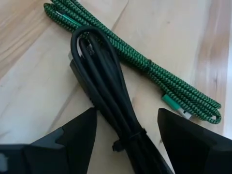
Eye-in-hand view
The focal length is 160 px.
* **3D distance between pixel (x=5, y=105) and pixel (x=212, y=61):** 0.18 m.
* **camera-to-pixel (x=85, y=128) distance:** 0.08 m.
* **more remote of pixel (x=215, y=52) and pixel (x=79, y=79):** Pixel (x=215, y=52).
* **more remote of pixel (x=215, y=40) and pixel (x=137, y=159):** Pixel (x=215, y=40).
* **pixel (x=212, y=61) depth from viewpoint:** 0.16 m.
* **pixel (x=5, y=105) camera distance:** 0.09 m.
